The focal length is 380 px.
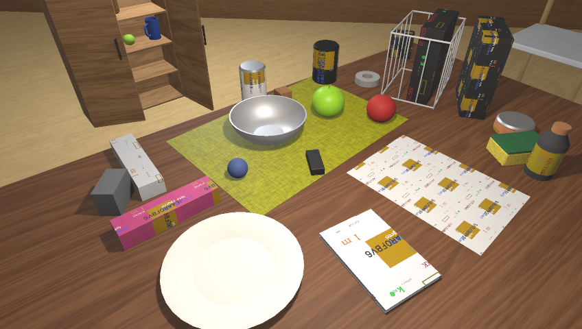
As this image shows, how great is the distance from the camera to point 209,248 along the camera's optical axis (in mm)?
649

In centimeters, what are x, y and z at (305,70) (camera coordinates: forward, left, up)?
(275.9, -10.7, 68.5)

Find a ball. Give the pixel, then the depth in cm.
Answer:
[237, 168], 76.7 cm

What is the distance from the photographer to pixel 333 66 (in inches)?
42.91

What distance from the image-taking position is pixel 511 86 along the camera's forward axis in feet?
3.655

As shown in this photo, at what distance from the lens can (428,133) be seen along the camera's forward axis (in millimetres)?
924

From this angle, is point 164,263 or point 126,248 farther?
point 126,248

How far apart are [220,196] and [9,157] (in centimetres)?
178.1

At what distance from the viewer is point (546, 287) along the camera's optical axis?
0.594 meters

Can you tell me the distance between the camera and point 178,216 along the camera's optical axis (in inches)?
27.15

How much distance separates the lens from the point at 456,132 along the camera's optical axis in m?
0.929

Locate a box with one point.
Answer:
(392,43)

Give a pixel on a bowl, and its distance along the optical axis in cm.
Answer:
(268,119), 95.7 cm

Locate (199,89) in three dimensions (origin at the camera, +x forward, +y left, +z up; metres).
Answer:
(2.293, 0.552, 0.453)

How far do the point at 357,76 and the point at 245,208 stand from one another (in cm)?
59.7

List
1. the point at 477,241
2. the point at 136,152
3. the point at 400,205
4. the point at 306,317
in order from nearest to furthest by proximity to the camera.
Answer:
the point at 306,317 → the point at 477,241 → the point at 400,205 → the point at 136,152

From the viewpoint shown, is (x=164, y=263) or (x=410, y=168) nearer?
(x=164, y=263)

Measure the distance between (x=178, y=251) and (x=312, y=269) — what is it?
22.5 cm

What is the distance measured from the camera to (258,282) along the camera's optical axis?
0.598 m

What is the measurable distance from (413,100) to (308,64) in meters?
1.889
